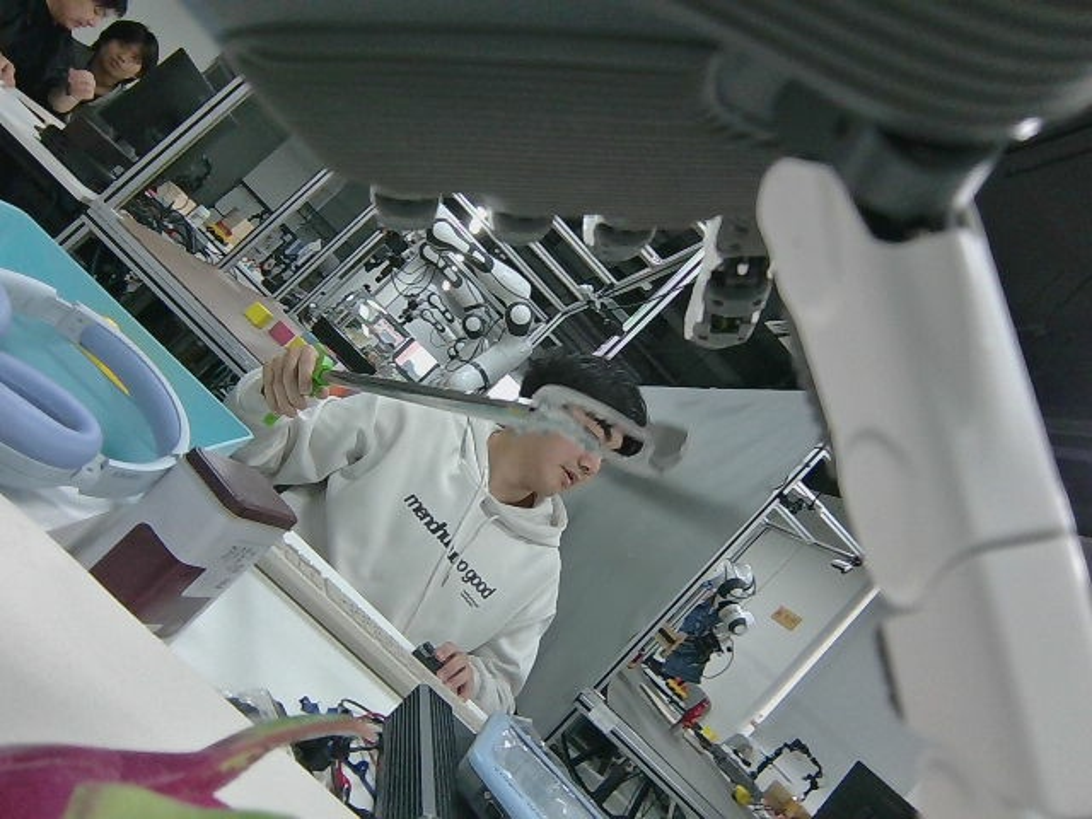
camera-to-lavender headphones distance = 41.5 cm
